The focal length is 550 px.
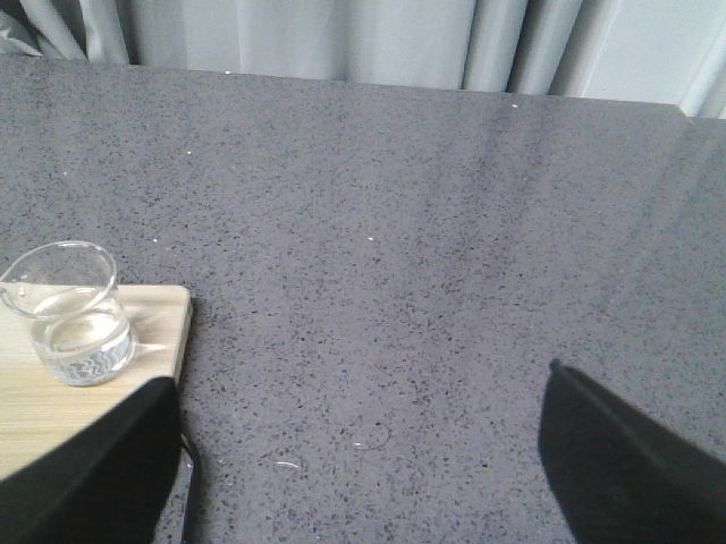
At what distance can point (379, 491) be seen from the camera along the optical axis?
280 millimetres

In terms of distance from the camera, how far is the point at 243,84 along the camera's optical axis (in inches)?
22.26

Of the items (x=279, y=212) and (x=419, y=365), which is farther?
(x=279, y=212)

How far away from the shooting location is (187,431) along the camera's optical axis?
0.293 meters

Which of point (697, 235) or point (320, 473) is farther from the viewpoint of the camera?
point (697, 235)

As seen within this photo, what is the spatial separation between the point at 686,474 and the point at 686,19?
61.2 centimetres

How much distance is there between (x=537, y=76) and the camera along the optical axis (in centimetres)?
60.1

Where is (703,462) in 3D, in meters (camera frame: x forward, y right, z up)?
(0.081, 0.049, -0.029)

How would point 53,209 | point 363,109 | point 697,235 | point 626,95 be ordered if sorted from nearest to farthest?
point 53,209
point 697,235
point 363,109
point 626,95

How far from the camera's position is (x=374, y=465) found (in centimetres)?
29.0

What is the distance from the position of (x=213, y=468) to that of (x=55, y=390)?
90 millimetres

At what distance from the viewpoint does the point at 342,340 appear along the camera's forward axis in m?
0.345

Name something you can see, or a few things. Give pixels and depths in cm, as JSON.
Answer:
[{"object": "grey counter", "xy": [431, 228], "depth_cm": 43.2}]

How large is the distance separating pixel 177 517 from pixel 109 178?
28.0cm

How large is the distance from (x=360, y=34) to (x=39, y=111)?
0.310m

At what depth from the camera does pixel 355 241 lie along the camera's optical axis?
0.412 m

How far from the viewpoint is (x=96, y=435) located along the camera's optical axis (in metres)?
0.087

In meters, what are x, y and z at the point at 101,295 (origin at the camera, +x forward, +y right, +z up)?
(0.257, -0.122, -0.016)
